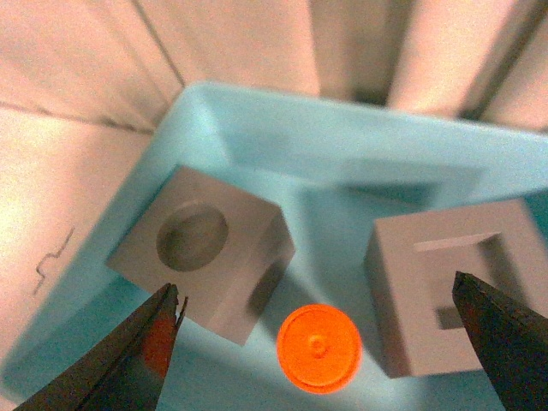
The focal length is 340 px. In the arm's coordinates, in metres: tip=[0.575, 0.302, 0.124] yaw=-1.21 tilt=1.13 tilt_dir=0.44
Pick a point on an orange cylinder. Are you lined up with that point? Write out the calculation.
Orange cylinder: pixel (318, 348)
Spot straight below the gripper: (317, 355)
Gap right in the picture ≈ 0.000 m
Gap up in the picture ≈ 0.004 m
Picture right, in the arm's axes = (cos(yaw), sin(yaw)) = (cos(-1.21), sin(-1.21)) = (0.353, -0.936)
Picture up, in the arm's axes = (-sin(yaw), cos(yaw)) = (0.936, 0.353)
Move = gap right × picture right + gap up × picture up = 0.000 × (0.353, -0.936) + 0.004 × (0.936, 0.353) = (0.004, 0.001) m
Target = tip + move = (0.575, 0.302) + (0.004, 0.001) = (0.579, 0.303) m
Length of the move = √(0.004² + 0.001²) = 0.004 m
Lined up (within 0.02 m)? 0.004 < 0.02, so yes
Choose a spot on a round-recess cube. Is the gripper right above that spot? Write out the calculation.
Round-recess cube: pixel (205, 248)
Spot straight below the gripper: (317, 355)
Gap right in the picture ≈ -0.070 m
Gap up in the picture ≈ 0.068 m
Picture right, in the arm's axes = (cos(yaw), sin(yaw)) = (cos(-1.21), sin(-1.21)) = (0.353, -0.936)
Picture up, in the arm's axes = (-sin(yaw), cos(yaw)) = (0.936, 0.353)
Move = gap right × picture right + gap up × picture up = -0.070 × (0.353, -0.936) + 0.068 × (0.936, 0.353) = (0.039, 0.090) m
Target = tip + move = (0.575, 0.302) + (0.039, 0.090) = (0.614, 0.392) m
Length of the move = √(0.039² + 0.090²) = 0.098 m
Lined up (within 0.02 m)? 0.098 ≥ 0.02, so no
